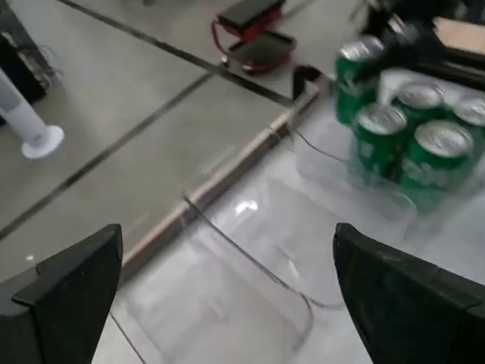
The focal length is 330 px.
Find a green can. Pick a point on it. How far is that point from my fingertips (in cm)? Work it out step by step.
Where the fingertips would meet: at (229, 242), depth ≈ 11.0 cm
Green can: at (380, 122), depth ≈ 41.9 cm
Forward = object depth - fingertip depth = 41.9 - 11.0 = 30.9 cm
Right of the fingertips ≈ 22.4 cm
Down from the fingertips ≈ -9.9 cm
Total distance = √(forward² + right² + down²) = √(30.9² + 22.4² + (-9.9)²) = 39.4 cm
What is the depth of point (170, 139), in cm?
200.1
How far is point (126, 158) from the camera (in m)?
1.99
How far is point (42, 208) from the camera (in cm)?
190.3
